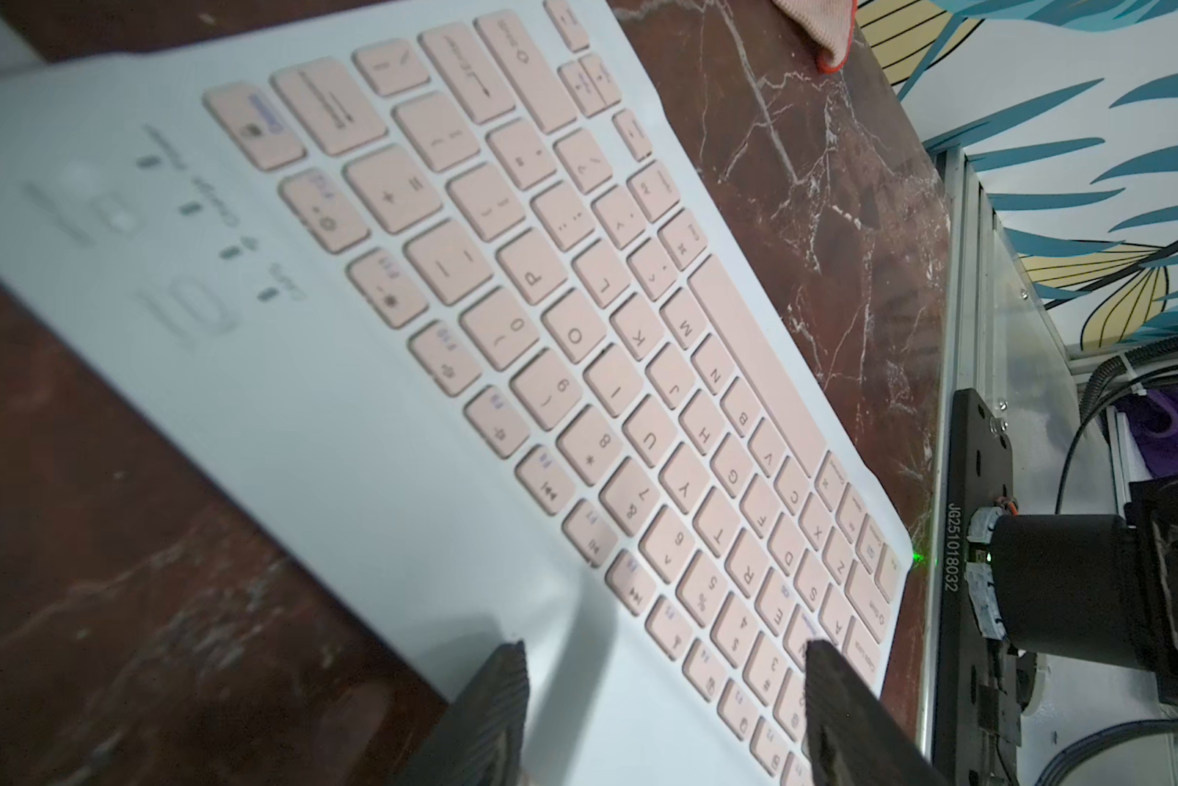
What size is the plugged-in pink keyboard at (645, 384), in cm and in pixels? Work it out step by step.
Real size ~ 24.2 cm
Opposite edges: (377, 42), (875, 677)
Size in the image = sqrt((875 - 377)**2 + (677 - 42)**2) = 807 px
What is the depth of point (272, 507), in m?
0.086
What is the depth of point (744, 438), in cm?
16.7
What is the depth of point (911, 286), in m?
0.294
